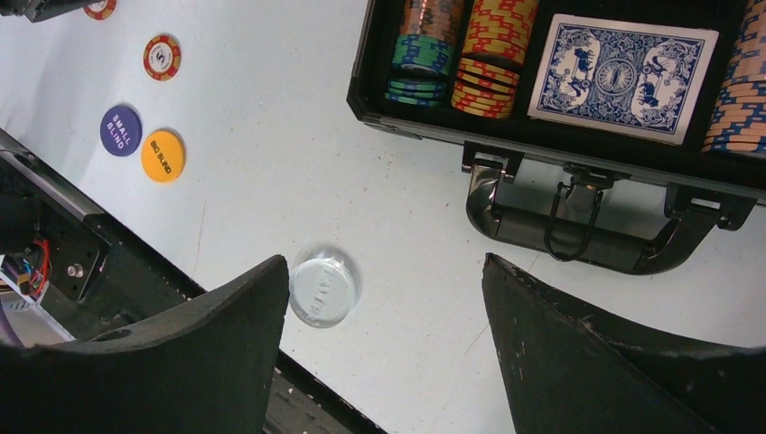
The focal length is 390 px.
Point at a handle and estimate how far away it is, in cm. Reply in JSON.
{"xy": [615, 250], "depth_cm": 24.3}
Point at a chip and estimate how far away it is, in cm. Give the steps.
Pixel: (163, 49)
Opposite edges: (162, 34), (162, 80)
Apparent size = 80 - 34 = 46 px
Actual size ≈ 4.1 cm
Distance from the camera = focal length × actual size / apparent size = 390 × 4.1 / 46 = 34.8 cm
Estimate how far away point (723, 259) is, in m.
0.246
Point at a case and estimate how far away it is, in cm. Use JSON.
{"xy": [714, 183], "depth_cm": 20.2}
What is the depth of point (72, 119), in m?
0.386
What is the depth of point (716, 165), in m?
0.209
